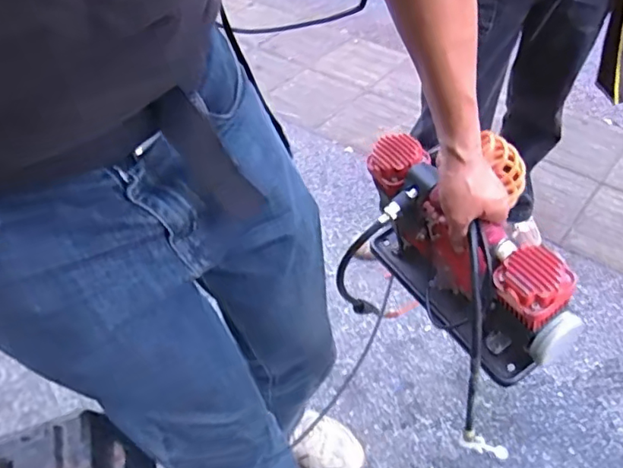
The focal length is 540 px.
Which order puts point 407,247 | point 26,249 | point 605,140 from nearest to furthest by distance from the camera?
point 26,249 → point 407,247 → point 605,140

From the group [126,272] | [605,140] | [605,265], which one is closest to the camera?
[126,272]

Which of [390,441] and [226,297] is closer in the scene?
[226,297]

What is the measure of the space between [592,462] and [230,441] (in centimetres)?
72.8

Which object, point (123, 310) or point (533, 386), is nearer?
point (123, 310)

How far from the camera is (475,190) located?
526 millimetres

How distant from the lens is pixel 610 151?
1506 millimetres

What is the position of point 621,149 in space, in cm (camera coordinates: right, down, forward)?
(94.6, -25.7, 150.6)

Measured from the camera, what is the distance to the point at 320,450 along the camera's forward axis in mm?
1039

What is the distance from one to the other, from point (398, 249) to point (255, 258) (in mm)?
238

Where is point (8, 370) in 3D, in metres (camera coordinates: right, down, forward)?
(-0.648, 0.299, 1.353)

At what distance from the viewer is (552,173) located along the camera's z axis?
4.944 feet

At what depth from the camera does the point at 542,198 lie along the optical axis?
1479 millimetres

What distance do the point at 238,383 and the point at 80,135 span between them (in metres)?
0.335

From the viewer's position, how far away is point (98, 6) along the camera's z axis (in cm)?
25.1

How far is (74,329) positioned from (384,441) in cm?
74.8

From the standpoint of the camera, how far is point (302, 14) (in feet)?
8.128

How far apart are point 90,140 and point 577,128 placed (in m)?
1.585

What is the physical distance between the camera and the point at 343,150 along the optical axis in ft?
5.595

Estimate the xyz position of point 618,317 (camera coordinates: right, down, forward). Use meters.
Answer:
(0.712, 0.195, 1.156)

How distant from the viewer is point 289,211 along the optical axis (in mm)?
614

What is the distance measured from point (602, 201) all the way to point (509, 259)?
1.074 meters

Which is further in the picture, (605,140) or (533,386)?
(605,140)
